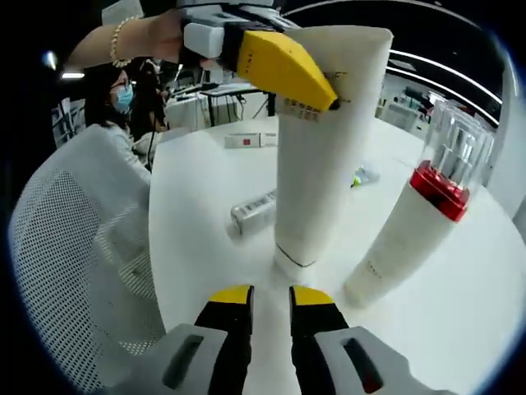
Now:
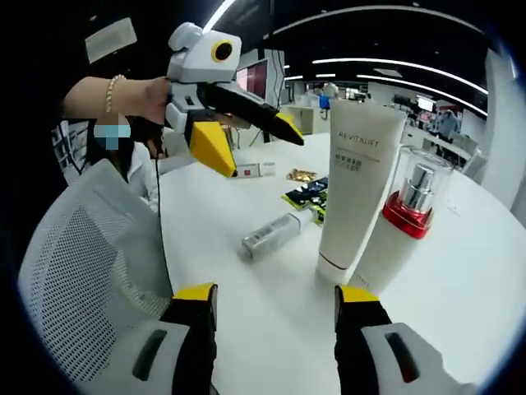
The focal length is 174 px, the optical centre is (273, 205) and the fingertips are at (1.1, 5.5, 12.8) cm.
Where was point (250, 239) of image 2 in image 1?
[240, 209]
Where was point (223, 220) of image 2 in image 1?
[214, 189]
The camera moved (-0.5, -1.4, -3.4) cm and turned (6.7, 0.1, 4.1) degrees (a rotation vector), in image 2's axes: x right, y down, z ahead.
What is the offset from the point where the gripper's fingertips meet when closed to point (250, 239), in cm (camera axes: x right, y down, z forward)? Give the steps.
In image 1: (240, 209)
Lens distortion: too large to triangulate
Depth by eye ≈ 21.7 cm
Right of the camera = (x - centre x) * depth / focal length = (250 - 273) * 21.7 / 174 = -2.9 cm
Down from the camera = (y - centre y) * depth / focal length = (239 - 205) * 21.7 / 174 = 4.2 cm
Offset = (right, down, depth) - fingertips = (-2.9, 4.2, 21.7) - (1.1, 5.5, 12.8) = (-4.0, -1.3, 8.9) cm
Between the fingers? no
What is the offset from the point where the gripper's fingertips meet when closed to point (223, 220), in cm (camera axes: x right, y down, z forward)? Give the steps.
In image 1: (214, 189)
Lens distortion: small
With the camera's turn undone = (214, 189) rotated by (-6.7, -0.1, -4.1) degrees = (214, 214)
Shift in x = 214 - 223 = -9 px, too small to triangulate
Depth by eye ≈ 29.9 cm
Right of the camera ≈ -8.9 cm
Down from the camera ≈ 2.5 cm
Offset = (right, down, depth) - fingertips = (-8.9, 2.5, 29.9) - (1.1, 5.5, 12.8) = (-10.0, -3.0, 17.1) cm
Between the fingers? no
